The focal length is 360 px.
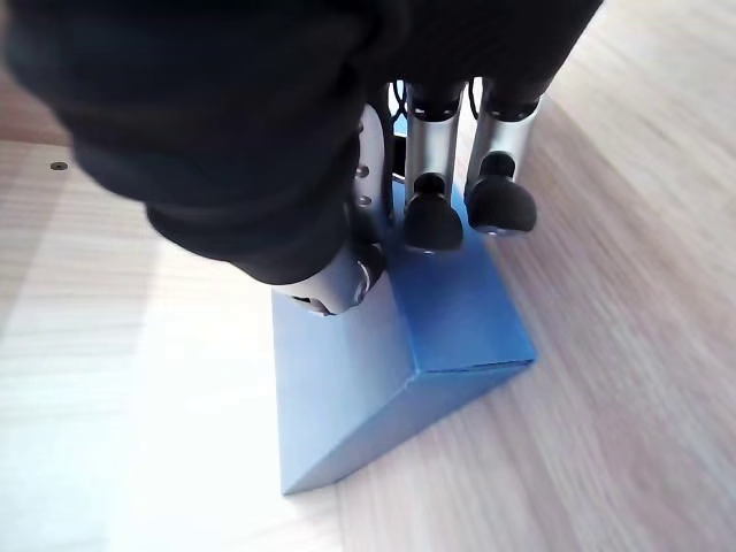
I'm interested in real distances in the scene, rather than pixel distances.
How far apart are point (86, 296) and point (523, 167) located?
325mm

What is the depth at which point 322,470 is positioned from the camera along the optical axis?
0.715 ft

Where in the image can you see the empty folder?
[380, 380]

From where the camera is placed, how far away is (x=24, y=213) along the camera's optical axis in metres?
0.328

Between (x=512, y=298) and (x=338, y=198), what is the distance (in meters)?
0.100

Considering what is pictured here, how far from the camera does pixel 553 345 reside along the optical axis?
13.2 cm

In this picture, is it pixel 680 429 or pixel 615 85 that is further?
pixel 615 85

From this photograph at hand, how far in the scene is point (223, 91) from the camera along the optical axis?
4.7 cm

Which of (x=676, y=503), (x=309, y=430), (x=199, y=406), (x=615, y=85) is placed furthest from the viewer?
(x=199, y=406)

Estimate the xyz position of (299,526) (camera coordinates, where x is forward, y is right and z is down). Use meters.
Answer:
(0.250, -0.035, 0.158)

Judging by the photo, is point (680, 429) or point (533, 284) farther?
point (533, 284)

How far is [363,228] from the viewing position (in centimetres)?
12.4

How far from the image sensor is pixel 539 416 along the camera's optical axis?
5.26 inches

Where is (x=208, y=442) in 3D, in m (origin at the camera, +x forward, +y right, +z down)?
(0.263, -0.102, 0.106)

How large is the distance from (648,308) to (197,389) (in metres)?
0.278

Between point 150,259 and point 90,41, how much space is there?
33.0cm

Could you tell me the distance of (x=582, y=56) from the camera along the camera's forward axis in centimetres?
14.0

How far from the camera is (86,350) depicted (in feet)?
0.899
